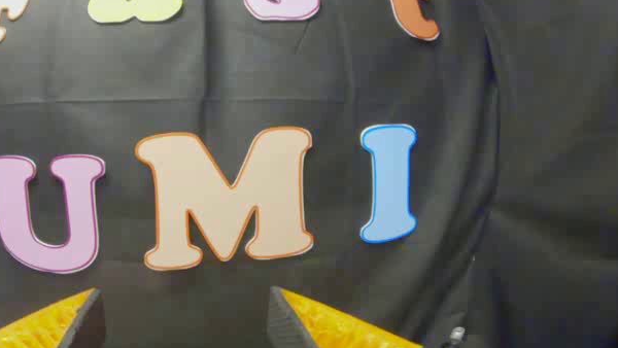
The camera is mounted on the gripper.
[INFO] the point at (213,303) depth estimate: 66 centimetres
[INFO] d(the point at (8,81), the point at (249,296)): 79 centimetres
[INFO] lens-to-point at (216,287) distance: 66 centimetres
